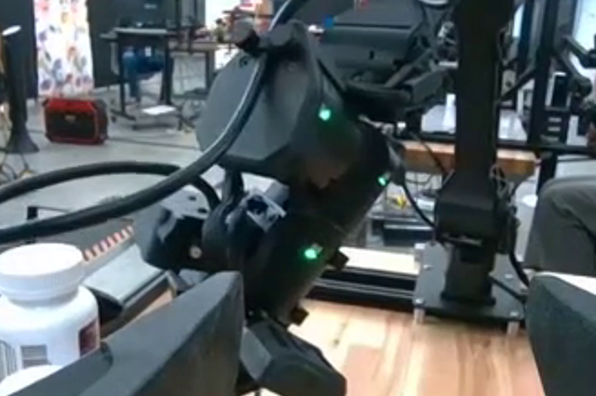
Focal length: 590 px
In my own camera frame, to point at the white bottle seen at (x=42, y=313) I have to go down.
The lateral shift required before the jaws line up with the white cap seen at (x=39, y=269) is 0.20 meters left.
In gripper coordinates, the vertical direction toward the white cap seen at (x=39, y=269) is down.
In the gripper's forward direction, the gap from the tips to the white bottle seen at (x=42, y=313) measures 0.21 meters.
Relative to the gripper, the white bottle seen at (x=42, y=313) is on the left.
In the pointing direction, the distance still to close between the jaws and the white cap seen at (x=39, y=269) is 0.23 meters.
